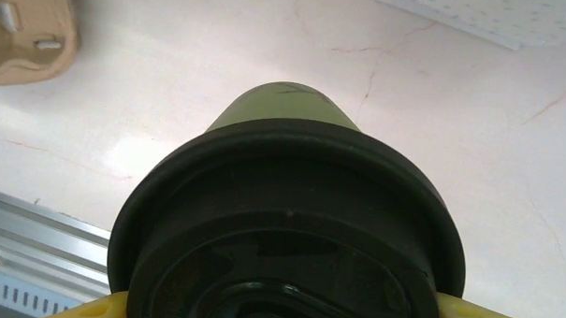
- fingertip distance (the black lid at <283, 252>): 3 centimetres
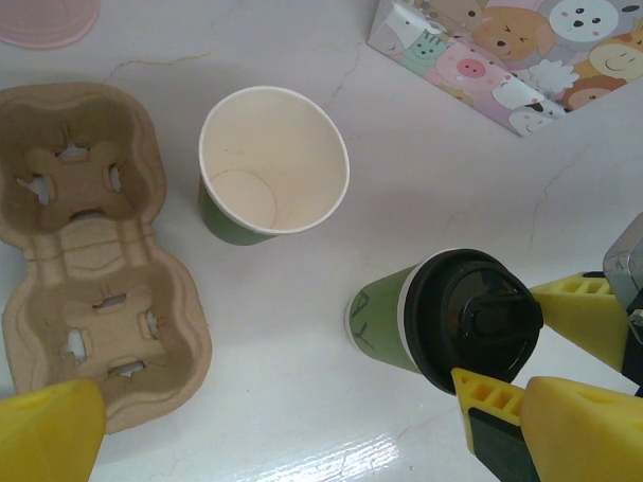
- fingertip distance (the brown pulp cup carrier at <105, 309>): 23 centimetres
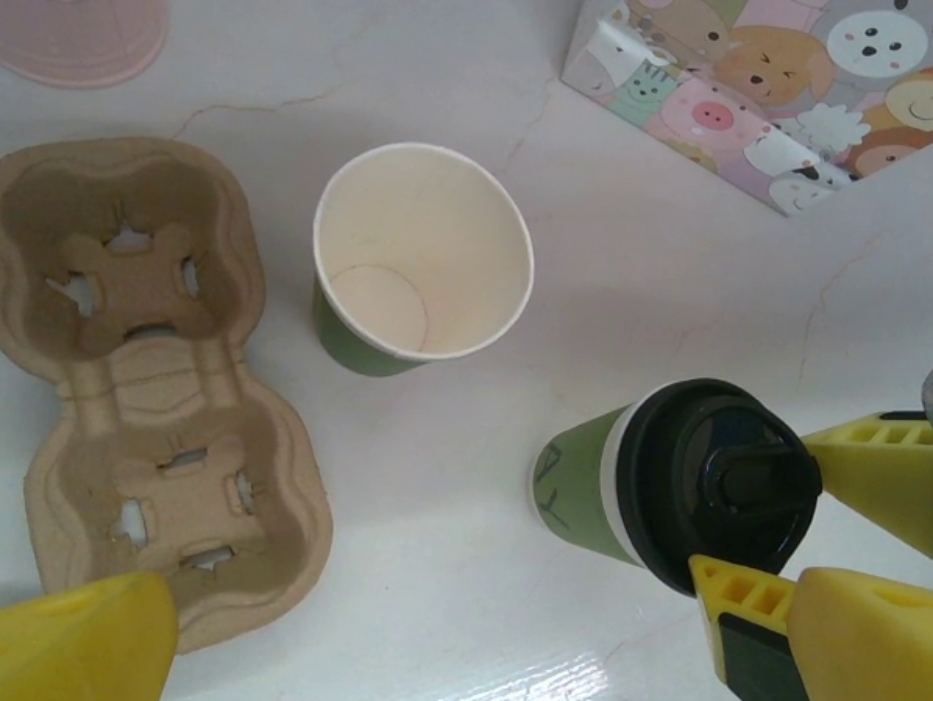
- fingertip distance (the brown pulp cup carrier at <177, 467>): 23 centimetres
